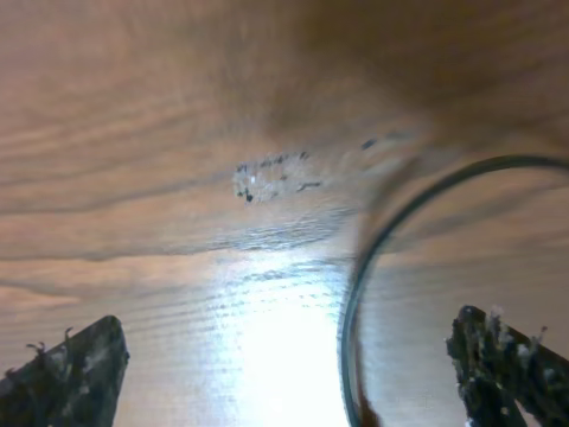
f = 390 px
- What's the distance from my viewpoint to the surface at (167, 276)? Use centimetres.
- 18.4 centimetres
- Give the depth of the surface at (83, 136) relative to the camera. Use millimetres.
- 175 millimetres
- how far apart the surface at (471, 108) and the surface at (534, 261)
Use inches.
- 2.5 inches
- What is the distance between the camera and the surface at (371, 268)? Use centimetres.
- 16.4 centimetres
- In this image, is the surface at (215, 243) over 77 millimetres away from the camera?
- yes
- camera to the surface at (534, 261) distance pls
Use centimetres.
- 15.0 centimetres
